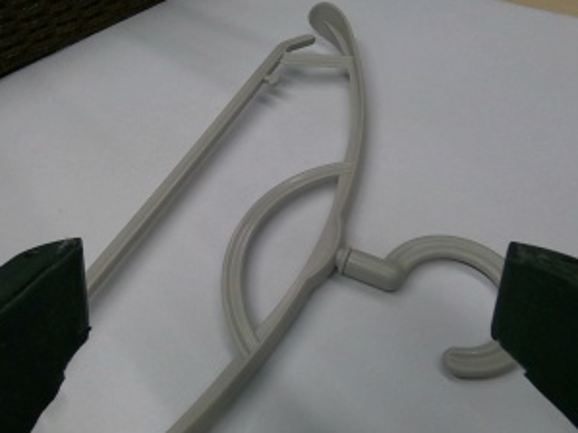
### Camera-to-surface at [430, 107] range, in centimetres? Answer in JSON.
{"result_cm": 28.1}

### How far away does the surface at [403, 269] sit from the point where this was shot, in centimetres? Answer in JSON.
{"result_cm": 19.9}

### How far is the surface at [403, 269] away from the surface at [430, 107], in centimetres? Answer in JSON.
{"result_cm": 13.1}

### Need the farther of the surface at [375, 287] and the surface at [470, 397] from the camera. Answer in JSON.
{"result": "surface at [375, 287]"}

